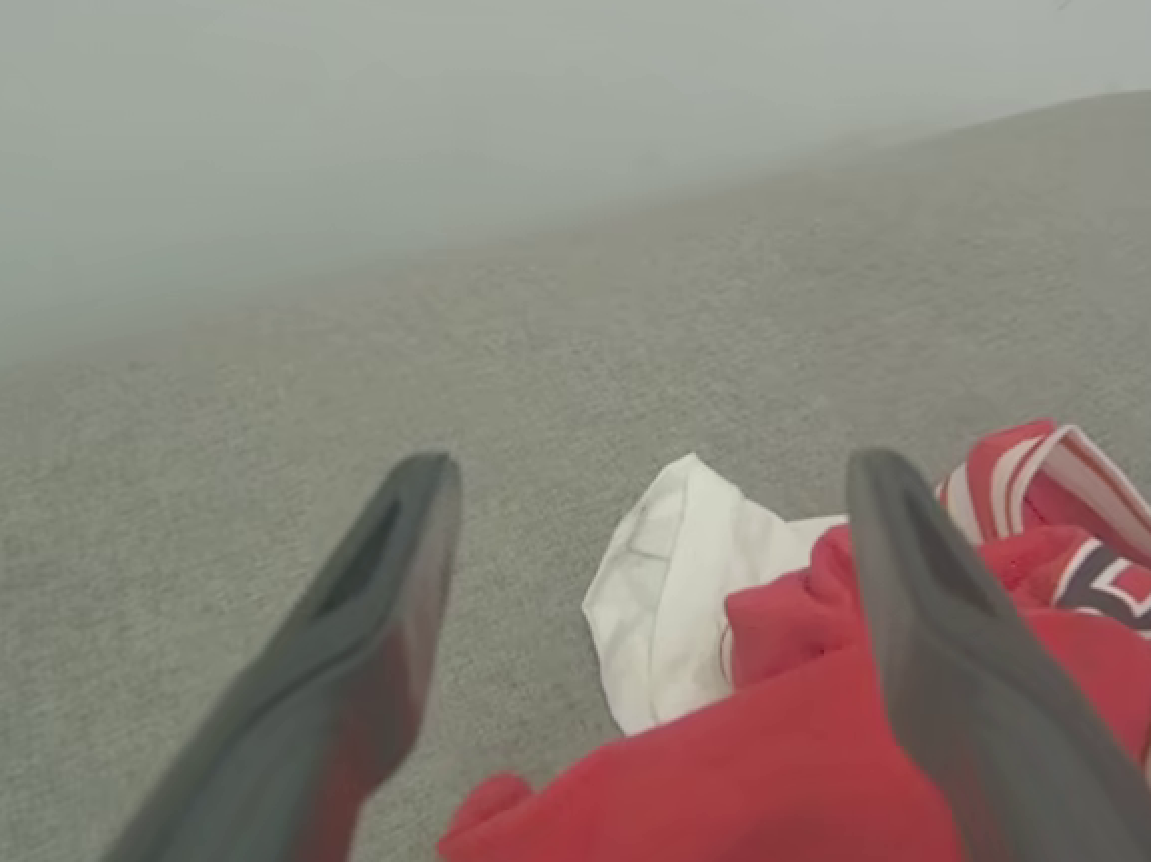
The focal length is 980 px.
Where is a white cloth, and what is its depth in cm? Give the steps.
Pixel: (700, 544)
Edges: (609, 704), (746, 499)
Size in pixels = sqrt((746 - 609)^2 + (704 - 499)^2) = 247 px
Actual size: about 6.7 cm
Depth = focal length * actual size / size in pixels = 980 * 6.7 / 247 = 26.6 cm
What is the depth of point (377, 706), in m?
0.083
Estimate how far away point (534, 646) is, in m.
0.258
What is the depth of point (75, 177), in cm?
46.5
